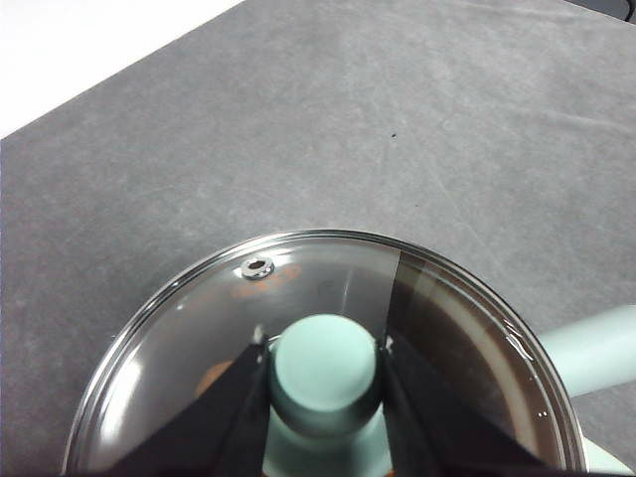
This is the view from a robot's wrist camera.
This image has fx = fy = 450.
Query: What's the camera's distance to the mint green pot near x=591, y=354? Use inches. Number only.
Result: 7.5
